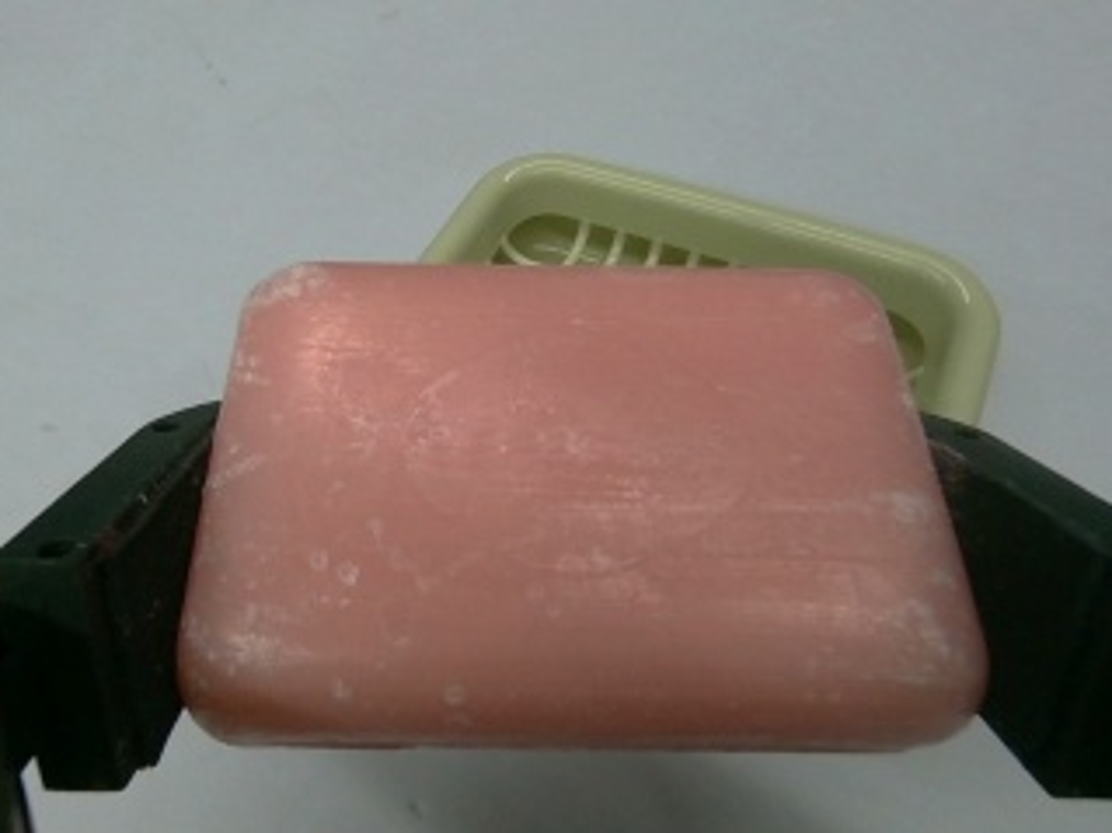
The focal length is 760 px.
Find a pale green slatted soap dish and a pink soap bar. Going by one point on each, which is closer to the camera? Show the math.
Pale green slatted soap dish: at (559, 210), depth ≈ 19.8 cm
Pink soap bar: at (576, 531), depth ≈ 7.2 cm
Depths: 7.2 < 19.8
Closer: pink soap bar
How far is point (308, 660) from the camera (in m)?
0.067
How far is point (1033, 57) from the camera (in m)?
0.245
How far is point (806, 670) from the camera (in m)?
0.066
